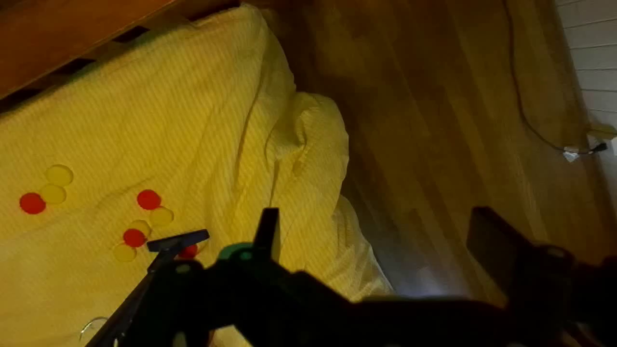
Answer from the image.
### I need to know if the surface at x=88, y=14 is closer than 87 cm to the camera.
Yes

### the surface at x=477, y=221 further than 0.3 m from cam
No

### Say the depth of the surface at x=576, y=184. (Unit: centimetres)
Roughly 144.3 cm.

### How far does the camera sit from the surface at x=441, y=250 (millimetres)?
About 1495 mm.

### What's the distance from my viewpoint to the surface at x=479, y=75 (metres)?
Estimated at 1.292 m.

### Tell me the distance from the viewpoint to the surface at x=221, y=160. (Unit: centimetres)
Roughly 48.9 cm from the viewpoint.

